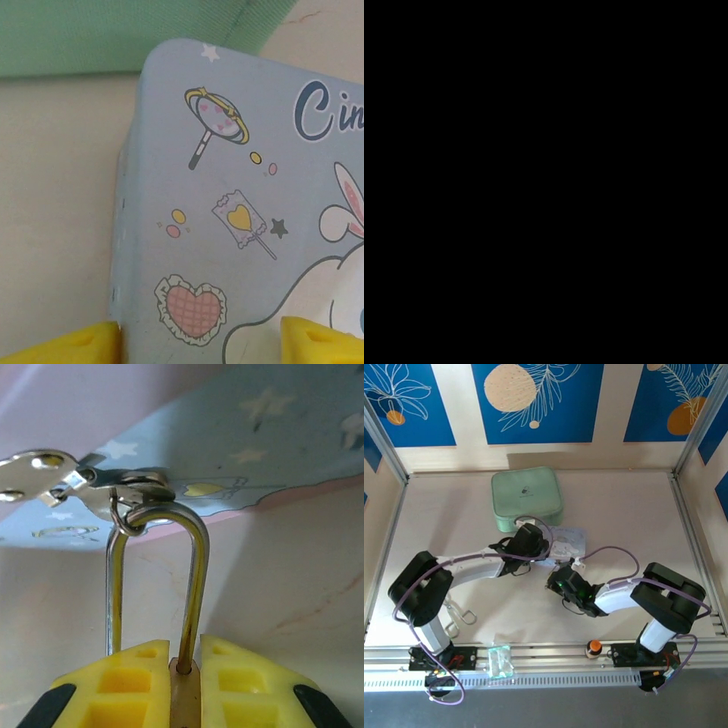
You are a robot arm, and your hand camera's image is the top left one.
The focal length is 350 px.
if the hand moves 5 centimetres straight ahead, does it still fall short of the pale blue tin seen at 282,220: Nope.
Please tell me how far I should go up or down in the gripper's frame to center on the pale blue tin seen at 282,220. That's 2.4 centimetres up, gripper frame.
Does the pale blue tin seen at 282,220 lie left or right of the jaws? right
